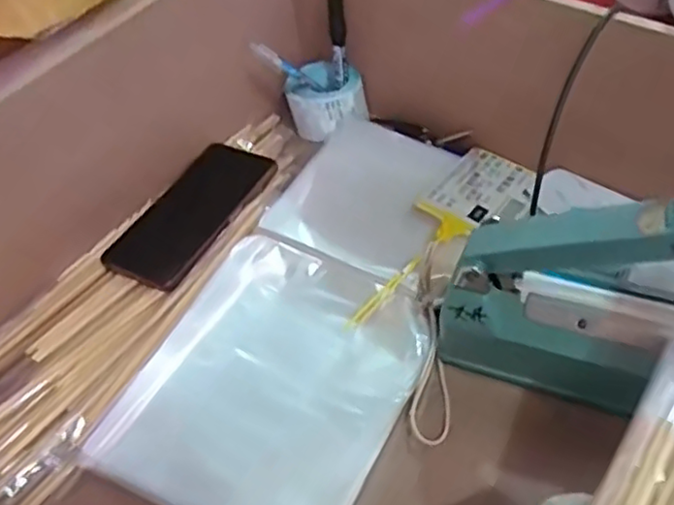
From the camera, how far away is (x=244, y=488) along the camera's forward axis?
496 mm

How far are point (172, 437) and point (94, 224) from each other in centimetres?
21.2

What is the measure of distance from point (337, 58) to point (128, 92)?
19.4cm

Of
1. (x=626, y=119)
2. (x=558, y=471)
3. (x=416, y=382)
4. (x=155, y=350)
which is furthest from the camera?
(x=626, y=119)

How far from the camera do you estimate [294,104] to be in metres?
0.682

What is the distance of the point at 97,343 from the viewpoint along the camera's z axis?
21.72 inches

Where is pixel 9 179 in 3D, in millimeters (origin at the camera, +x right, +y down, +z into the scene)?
(-238, -51, 539)

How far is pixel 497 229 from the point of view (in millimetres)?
438

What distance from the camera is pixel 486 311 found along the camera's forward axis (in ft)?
1.453

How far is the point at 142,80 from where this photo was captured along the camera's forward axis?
0.588 m

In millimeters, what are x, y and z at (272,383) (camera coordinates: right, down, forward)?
(-48, 105, 529)

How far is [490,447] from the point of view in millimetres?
457

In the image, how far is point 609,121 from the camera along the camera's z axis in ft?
1.942

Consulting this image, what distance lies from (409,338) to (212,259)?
181 mm

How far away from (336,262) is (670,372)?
30.5 cm

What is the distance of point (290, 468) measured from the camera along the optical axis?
1.634 ft

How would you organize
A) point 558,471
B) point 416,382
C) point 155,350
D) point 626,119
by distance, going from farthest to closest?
point 626,119, point 155,350, point 416,382, point 558,471

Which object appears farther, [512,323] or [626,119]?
[626,119]

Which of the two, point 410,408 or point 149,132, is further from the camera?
point 149,132

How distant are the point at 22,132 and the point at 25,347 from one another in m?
0.167

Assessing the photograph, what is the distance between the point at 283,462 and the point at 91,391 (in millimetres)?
155

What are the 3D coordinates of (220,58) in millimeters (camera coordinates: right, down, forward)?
(-100, -174, 639)

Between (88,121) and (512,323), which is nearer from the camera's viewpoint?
(512,323)
